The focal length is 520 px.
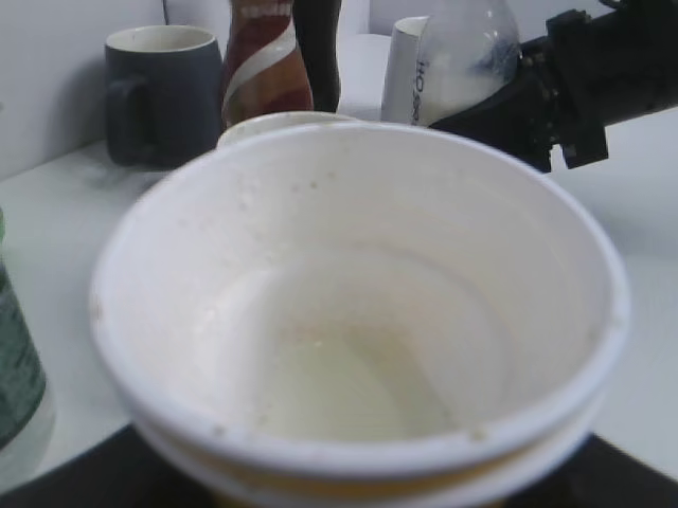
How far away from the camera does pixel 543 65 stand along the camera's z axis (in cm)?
27.3

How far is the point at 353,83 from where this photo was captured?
57.8 cm

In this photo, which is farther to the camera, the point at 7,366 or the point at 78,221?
the point at 78,221

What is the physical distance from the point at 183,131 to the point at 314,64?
0.455 feet

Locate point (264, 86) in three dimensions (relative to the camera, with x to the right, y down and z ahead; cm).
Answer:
(-4.2, -8.5, 29.6)

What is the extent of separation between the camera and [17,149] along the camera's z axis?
376 millimetres

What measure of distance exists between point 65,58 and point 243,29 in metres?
0.188

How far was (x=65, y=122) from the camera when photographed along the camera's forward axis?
40.3cm

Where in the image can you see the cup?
(359, 318)

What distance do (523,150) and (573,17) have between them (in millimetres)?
69

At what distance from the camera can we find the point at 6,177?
37.4 cm

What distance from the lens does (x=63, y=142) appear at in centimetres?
40.6

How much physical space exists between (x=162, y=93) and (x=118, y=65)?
0.033 m

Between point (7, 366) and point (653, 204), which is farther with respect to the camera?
point (653, 204)

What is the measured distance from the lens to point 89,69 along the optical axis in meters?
0.411

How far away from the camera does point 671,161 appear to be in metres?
0.416

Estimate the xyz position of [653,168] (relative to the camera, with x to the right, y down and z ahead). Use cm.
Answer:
(24.1, -5.2, 40.4)

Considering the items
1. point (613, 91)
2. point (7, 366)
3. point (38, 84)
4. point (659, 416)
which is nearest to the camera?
point (7, 366)
